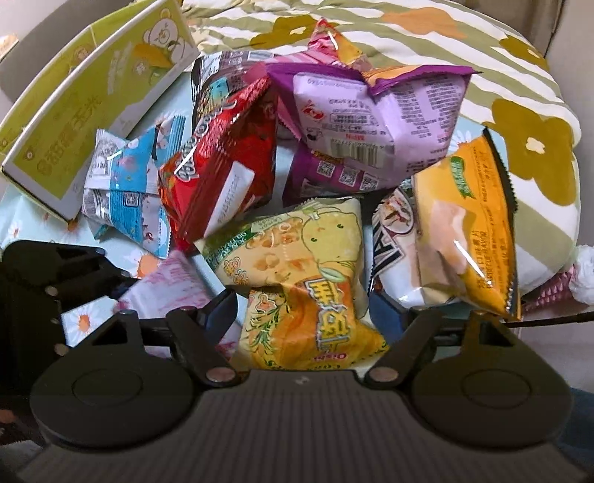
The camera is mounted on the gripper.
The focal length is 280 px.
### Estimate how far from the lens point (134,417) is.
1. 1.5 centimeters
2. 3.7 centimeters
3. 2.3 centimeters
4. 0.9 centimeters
2

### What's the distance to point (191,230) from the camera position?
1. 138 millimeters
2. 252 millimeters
1

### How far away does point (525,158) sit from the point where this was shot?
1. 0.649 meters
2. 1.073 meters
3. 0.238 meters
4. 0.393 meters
4

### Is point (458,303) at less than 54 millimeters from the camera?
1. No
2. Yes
1

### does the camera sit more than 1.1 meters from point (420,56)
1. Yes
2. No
2

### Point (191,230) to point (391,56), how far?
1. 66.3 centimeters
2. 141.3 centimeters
1

